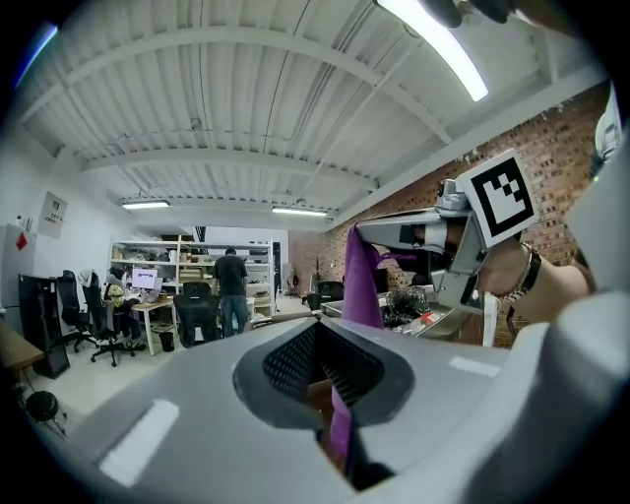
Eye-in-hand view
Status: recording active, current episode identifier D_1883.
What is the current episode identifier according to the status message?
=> D_1883
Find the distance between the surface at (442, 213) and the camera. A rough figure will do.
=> 13 centimeters from the camera.
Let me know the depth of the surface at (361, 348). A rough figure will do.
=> 6 centimeters.
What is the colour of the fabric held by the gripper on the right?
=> The fabric is purple.
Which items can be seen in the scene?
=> The scene contains gripper devices, fabric, a square black-and-white marker, office chairs, desks, a monitor, shelves, ceiling lights, a brick wall and people.
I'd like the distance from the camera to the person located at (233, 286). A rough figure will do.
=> The person located at (233, 286) sits about 177 centimeters away.
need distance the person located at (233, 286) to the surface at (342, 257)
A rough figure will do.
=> They're about 257 centimeters apart.
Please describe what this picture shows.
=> The picture is a wide-angle view of a workshop or office in which a gripper device holds up a piece of fabric in the foreground, while desks, chairs, shelves and a standing person are visible behind it.
